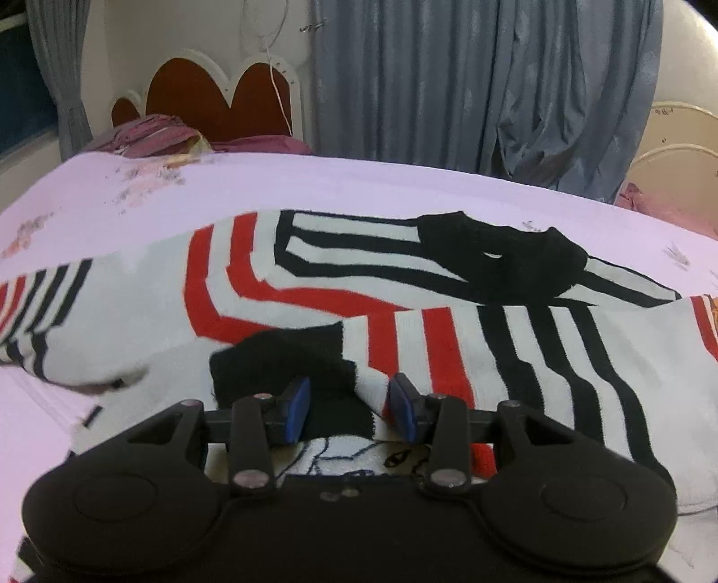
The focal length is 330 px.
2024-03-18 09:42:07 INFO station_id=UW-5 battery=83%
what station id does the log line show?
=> the station id in the log is UW-5.
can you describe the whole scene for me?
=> a white long-sleeved top with red and black stripes is laid out on a bed with a pale pinkish sheet, and one sleeve is folded across it. behind the bed there are grey-blue curtains and a brown headboard-like piece with a scalloped cream edge. a black gripper reaches in from the bottom of the view.
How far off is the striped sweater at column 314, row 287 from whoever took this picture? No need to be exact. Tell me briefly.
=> 222 mm.
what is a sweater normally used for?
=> wearing to keep warm
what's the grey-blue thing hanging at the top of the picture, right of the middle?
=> a curtain
